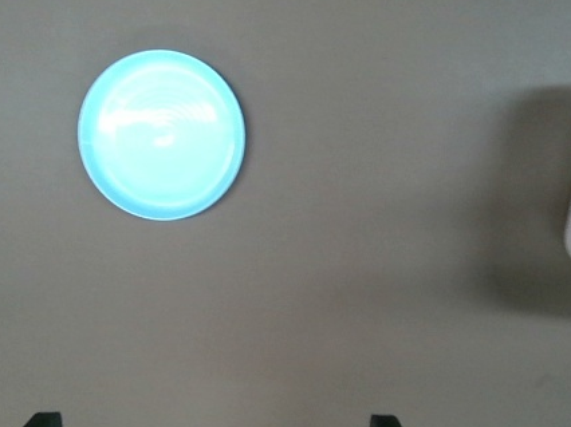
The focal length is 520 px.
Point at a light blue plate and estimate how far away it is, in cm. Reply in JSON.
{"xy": [161, 121], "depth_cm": 58.4}
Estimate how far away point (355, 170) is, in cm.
58.8
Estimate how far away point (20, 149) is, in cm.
60.5
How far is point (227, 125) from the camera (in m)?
0.578
